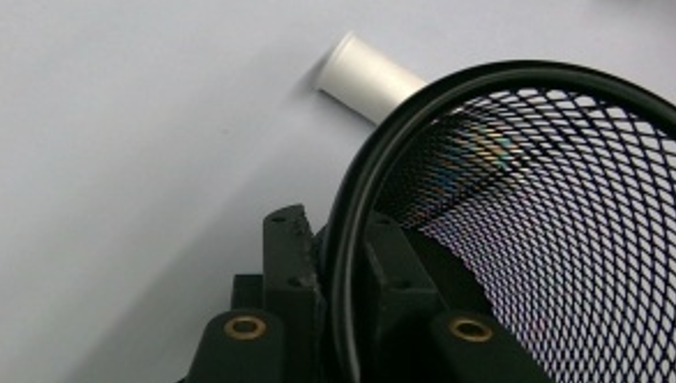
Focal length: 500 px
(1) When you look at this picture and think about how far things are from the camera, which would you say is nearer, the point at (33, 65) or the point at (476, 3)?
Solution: The point at (33, 65)
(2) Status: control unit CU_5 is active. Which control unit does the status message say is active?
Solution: The active control unit is CU_5.
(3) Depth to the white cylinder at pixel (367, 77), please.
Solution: 19.9cm
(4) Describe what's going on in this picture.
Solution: A black gripper has its two jaws on either side of the rim of a black wire mesh container. A white cylindrical object lies on the pale surface just beyond the rim. The rest of the surface in view is mostly bare, with soft shadows across it.
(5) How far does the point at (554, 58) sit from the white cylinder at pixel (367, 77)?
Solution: 11.0cm
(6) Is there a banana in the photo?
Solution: No, there isn't a banana in the photo.
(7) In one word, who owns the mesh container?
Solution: Unknown
